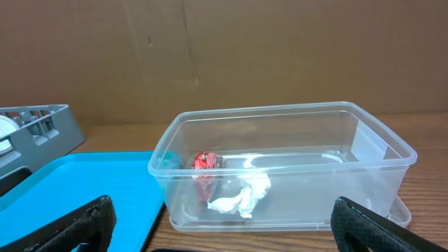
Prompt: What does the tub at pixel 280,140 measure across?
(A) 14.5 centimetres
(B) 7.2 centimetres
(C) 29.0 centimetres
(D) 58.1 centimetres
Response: (C)

